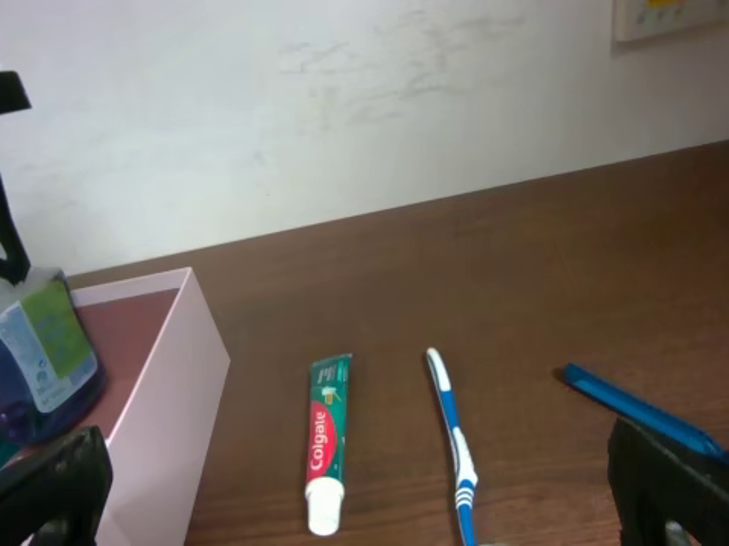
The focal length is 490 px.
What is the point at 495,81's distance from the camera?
22.09 inches

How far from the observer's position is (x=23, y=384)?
30.1 cm

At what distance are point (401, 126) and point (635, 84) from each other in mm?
272

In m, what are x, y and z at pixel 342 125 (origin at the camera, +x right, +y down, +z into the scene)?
(-0.026, -0.173, 0.573)

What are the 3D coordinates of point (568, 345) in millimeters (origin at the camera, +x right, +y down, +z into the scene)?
(144, 51, 353)

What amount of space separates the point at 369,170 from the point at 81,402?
15.76 inches

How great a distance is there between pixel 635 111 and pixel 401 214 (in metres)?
0.301

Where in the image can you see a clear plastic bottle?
(23, 357)

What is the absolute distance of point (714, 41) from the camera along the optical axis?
55.8 centimetres

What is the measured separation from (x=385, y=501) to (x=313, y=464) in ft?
0.144

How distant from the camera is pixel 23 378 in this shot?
0.300 metres

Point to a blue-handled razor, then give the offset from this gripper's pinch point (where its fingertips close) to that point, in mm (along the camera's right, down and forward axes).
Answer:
[661, 417], offset (170, 47, 187)

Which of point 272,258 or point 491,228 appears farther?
point 272,258

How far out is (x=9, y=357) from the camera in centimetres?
29.2

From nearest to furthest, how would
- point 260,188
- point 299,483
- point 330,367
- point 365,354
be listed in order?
point 299,483 < point 330,367 < point 365,354 < point 260,188

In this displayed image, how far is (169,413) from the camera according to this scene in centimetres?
27.8

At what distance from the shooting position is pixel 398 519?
26.1 centimetres

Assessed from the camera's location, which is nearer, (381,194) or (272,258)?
(272,258)

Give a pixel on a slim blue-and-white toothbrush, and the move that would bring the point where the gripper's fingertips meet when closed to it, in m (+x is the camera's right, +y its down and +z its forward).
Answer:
(457, 443), offset (0.057, 0.062, 0.187)

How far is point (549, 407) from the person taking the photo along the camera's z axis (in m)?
0.309
